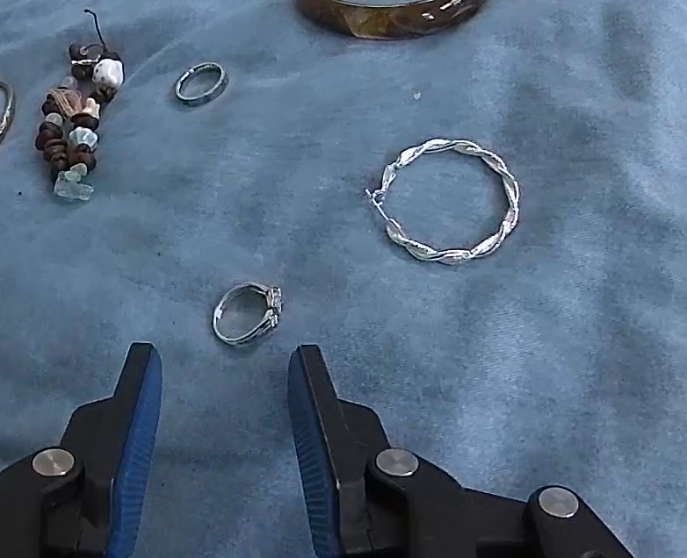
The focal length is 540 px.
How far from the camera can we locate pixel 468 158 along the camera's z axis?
15.0 centimetres

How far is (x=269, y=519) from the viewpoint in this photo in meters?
0.12

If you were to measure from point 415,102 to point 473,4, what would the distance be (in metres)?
0.05

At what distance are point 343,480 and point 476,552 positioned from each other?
0.02m

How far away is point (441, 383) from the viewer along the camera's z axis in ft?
0.41

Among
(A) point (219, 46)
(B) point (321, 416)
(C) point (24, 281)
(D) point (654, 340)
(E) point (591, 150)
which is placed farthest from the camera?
(A) point (219, 46)

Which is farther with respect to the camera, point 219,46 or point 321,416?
point 219,46

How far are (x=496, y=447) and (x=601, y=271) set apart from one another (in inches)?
1.97

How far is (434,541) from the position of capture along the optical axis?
0.07m

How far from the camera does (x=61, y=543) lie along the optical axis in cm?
5.9

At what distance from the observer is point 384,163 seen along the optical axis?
155 millimetres

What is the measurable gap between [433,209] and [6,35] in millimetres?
268

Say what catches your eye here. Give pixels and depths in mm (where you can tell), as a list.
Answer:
- twisted silver hoop (445,204)
- blue bedspread (564,45): 159 mm
- beaded bracelet (76,132)
- plain band ring (199,82)
- stone setting (248,314): 145 mm

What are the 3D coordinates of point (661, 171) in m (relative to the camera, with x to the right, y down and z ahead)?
(0.092, -0.027, 0.133)

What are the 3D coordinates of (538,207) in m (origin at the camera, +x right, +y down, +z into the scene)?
(0.053, -0.018, 0.138)

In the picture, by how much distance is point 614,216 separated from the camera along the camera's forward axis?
0.13 meters

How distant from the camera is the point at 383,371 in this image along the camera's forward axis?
0.13 metres

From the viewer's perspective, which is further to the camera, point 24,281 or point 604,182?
point 24,281
